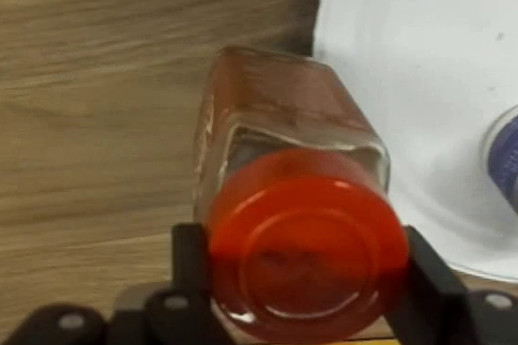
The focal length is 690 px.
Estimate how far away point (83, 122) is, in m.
0.30
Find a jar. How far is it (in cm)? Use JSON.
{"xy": [291, 157], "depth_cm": 14.9}
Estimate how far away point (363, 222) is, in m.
0.14
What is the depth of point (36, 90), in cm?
29.5
